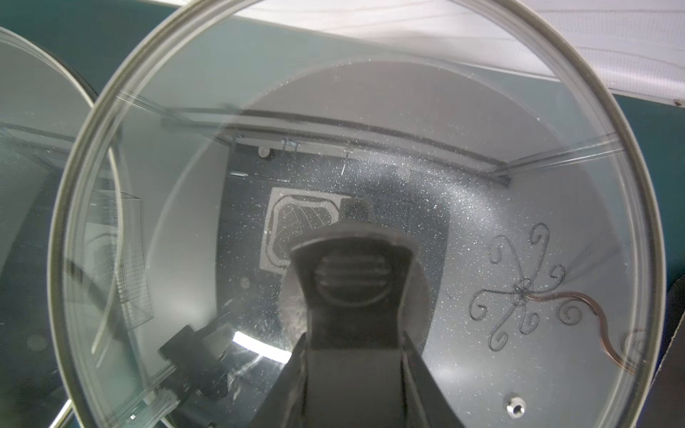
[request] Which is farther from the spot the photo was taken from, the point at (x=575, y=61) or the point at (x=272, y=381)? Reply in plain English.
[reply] Between the point at (x=575, y=61) and the point at (x=272, y=381), the greater distance from the camera belongs to the point at (x=272, y=381).
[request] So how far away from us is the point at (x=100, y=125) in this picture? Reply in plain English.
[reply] The distance between the lens and the point at (x=100, y=125) is 123 millimeters.
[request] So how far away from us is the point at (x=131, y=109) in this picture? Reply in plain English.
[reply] The estimated depth of the point at (x=131, y=109) from the camera is 131 millimeters.
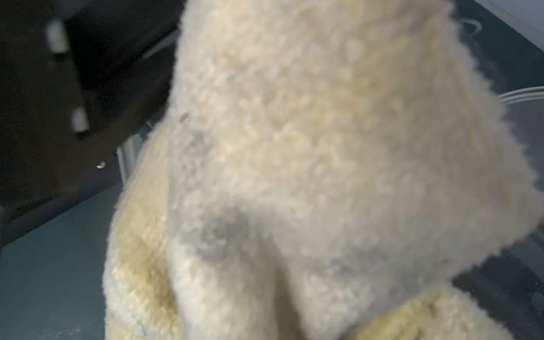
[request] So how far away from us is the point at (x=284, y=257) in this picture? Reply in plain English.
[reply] The distance between the lens and the point at (x=284, y=257) is 71 millimeters.
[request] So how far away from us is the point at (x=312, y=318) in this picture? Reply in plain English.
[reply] The estimated depth of the point at (x=312, y=318) from the camera is 78 millimeters.
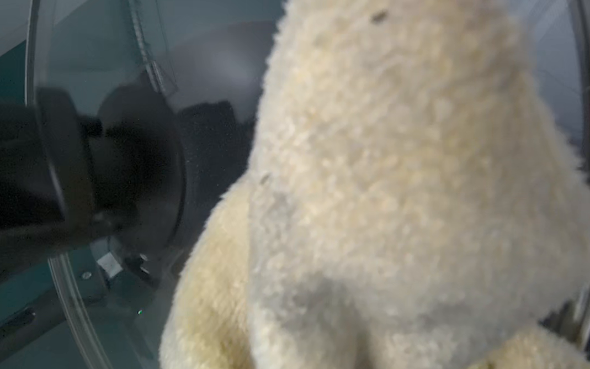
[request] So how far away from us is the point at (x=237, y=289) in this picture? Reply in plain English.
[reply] The distance between the lens and the point at (x=237, y=289) is 88 millimeters.
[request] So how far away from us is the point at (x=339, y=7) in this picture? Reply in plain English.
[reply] The estimated depth of the point at (x=339, y=7) from the camera is 60 millimeters.
